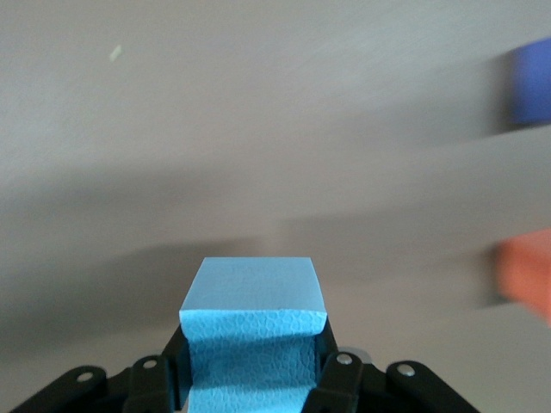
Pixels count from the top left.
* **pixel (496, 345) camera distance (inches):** 13.2
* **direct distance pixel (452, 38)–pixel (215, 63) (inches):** 7.1
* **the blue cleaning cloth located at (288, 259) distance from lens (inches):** not in this picture
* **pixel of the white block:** can't see any white block
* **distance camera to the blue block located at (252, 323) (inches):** 5.1
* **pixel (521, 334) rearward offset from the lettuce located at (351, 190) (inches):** not visible
